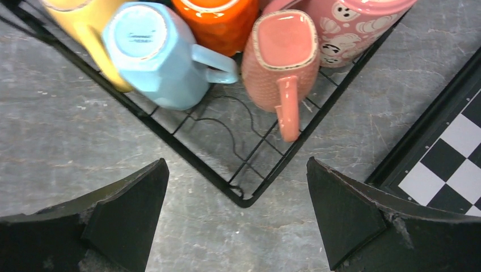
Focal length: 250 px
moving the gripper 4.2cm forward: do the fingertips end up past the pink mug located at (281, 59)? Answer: No.
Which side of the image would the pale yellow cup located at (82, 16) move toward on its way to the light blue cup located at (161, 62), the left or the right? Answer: Right.
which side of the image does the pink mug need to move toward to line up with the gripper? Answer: Left.
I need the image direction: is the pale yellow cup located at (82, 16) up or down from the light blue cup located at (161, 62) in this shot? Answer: Up.
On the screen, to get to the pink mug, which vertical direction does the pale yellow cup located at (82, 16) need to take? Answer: Down.
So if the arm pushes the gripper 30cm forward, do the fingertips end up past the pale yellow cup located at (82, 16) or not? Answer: Yes.
